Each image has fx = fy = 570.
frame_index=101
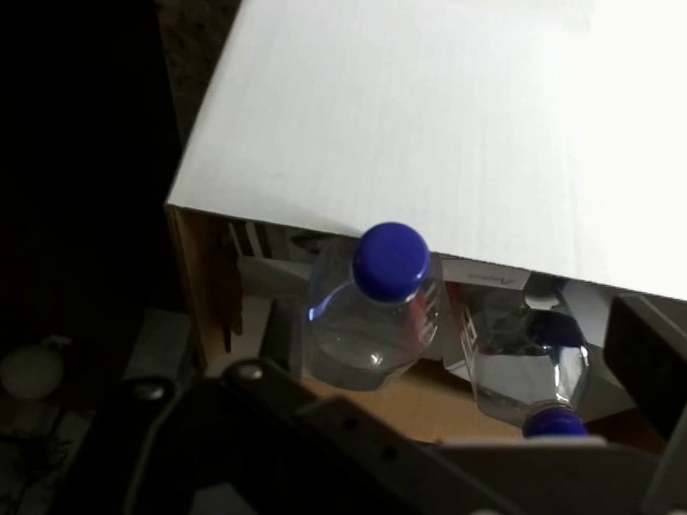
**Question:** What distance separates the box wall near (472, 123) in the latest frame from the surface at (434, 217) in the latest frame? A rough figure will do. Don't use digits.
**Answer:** Sixty-five millimetres.

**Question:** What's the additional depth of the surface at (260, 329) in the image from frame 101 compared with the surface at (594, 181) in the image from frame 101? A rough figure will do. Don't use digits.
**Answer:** One hundred forty-four millimetres.

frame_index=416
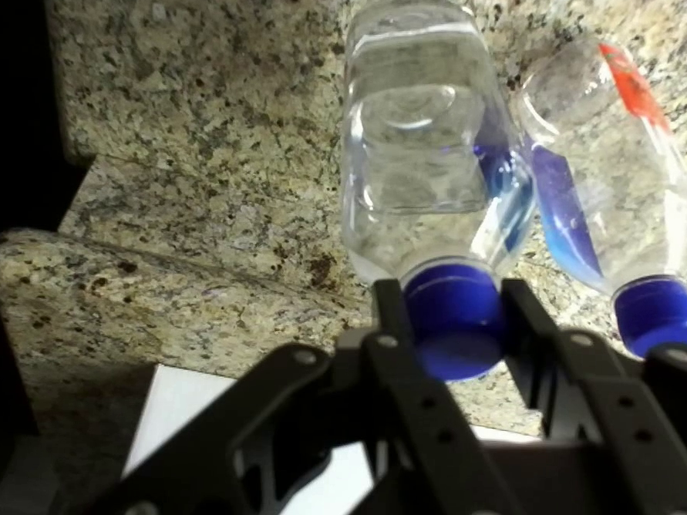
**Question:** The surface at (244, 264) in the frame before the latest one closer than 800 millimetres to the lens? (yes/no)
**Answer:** Yes.

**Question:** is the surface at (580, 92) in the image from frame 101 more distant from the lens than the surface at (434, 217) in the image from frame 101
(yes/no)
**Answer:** Yes.

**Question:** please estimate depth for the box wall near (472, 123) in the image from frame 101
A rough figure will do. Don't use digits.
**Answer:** Two hundred ninety millimetres.

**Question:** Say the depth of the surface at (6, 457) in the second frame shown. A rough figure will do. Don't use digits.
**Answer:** Two thousand seven hundred ninety-seven millimetres.

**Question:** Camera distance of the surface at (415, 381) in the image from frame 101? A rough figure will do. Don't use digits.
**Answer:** Five hundred forty-five millimetres.

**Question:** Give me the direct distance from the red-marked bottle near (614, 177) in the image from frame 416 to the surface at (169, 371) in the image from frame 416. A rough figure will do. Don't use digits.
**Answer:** Three hundred three millimetres.

